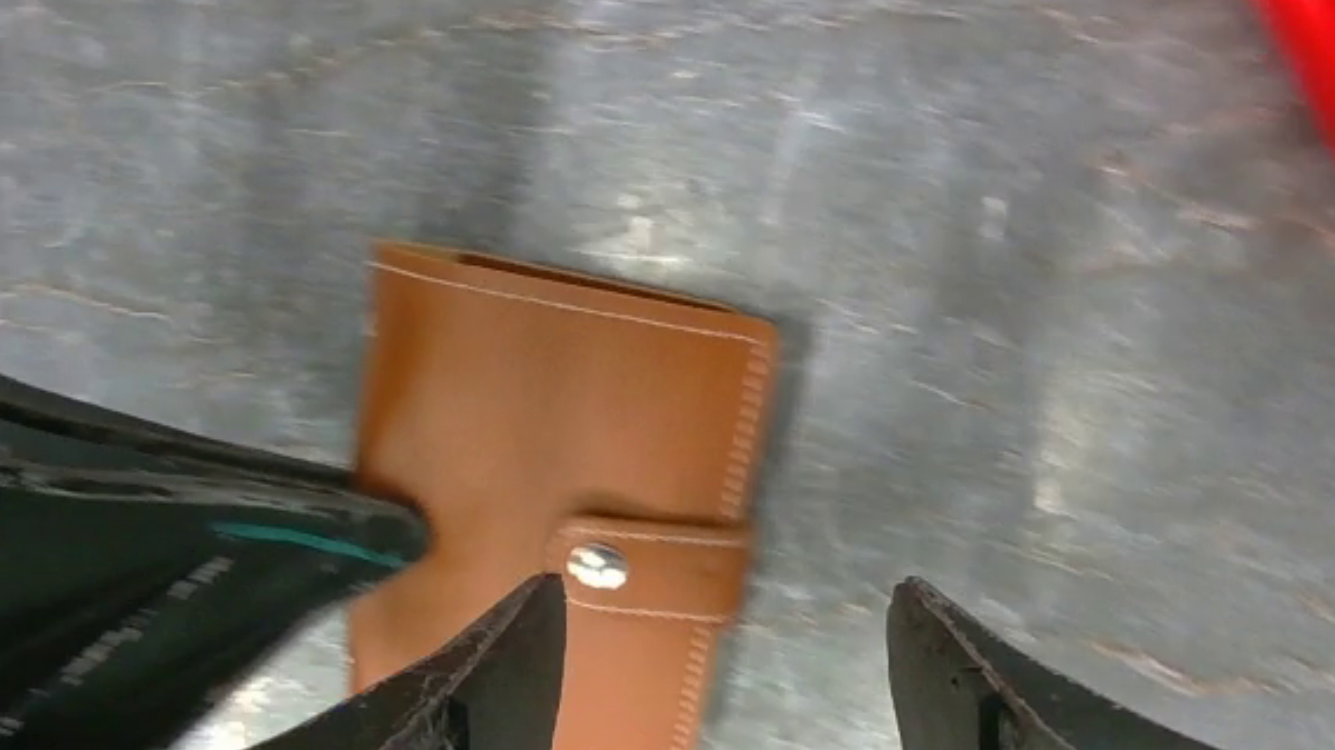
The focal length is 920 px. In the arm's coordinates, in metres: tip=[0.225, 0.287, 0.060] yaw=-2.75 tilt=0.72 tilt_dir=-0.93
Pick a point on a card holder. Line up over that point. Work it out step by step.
Card holder: pixel (569, 422)
Spot straight below the gripper: (772, 528)
Offset right in the picture ≈ -0.036 m
Offset up in the picture ≈ 0.026 m
Picture right, in the arm's axes = (cos(yaw), sin(yaw)) = (cos(-2.75), sin(-2.75)) = (-0.924, -0.382)
Picture up, in the arm's axes = (-sin(yaw), cos(yaw)) = (0.382, -0.924)
Move = offset right × picture right + offset up × picture up = -0.036 × (-0.924, -0.382) + 0.026 × (0.382, -0.924) = (0.043, -0.010) m
New position = tip + move = (0.225, 0.287) + (0.043, -0.010) = (0.268, 0.277) m
Length of the move = √(0.043² + (-0.010)²) = 0.044 m
Lined up to begin with (within 0.02 m)? 0.044 ≥ 0.02, so no
